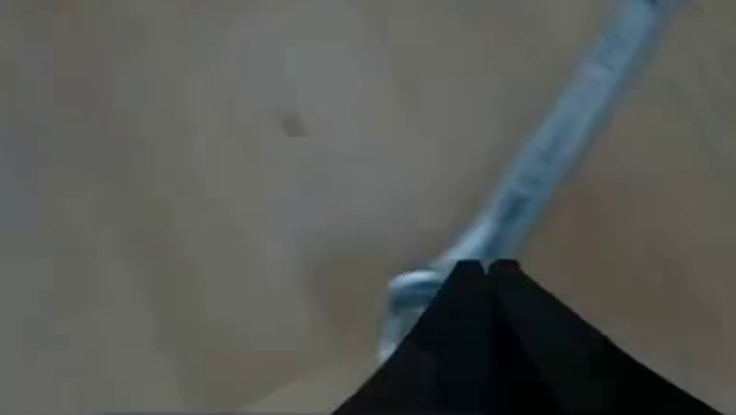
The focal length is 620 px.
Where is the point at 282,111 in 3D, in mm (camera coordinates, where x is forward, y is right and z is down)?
(160, -22, -25)

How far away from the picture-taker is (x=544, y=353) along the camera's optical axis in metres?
0.069

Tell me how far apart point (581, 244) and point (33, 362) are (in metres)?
0.149

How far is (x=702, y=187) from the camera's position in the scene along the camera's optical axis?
0.137 meters

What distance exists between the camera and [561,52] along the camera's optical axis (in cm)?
14.4

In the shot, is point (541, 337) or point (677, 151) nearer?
point (541, 337)

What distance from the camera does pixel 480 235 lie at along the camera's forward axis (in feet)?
0.489

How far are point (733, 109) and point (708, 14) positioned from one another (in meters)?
0.023

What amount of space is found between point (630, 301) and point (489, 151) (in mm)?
49

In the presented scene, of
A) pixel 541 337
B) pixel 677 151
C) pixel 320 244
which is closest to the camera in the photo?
pixel 541 337

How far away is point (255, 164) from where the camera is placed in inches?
6.37

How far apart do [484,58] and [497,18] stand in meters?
0.010

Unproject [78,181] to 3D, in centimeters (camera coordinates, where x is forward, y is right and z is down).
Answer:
(17.3, -7.8, -0.7)

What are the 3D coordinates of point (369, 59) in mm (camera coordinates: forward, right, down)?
(155, 1, -37)

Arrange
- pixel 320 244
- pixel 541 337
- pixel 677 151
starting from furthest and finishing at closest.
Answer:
pixel 320 244 > pixel 677 151 > pixel 541 337

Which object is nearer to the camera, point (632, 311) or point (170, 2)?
point (632, 311)

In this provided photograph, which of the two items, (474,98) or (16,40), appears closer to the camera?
(474,98)

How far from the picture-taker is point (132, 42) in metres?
0.169

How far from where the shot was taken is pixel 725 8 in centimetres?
13.5

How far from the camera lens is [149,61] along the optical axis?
0.168 m

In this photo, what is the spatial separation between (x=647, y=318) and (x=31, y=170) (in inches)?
6.54

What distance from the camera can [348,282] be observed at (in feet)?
0.515

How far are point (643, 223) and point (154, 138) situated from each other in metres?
0.126
